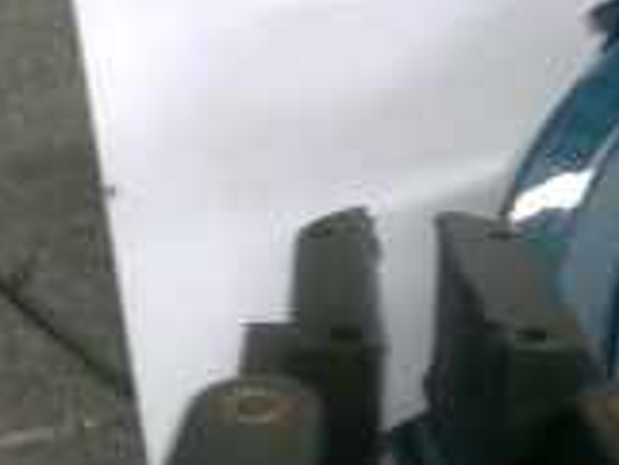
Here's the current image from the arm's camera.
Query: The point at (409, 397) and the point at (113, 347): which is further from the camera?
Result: the point at (113, 347)
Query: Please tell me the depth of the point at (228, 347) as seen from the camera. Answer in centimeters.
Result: approx. 17.3 cm
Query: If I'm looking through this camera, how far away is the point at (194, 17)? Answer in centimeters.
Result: approx. 19.5 cm
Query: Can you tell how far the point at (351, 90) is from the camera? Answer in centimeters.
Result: approx. 19.2 cm
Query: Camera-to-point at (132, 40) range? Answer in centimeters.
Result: approx. 19.2 cm
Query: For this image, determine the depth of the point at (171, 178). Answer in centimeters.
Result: approx. 18.4 cm
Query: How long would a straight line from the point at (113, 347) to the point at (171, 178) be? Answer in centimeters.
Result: approx. 67.3 cm
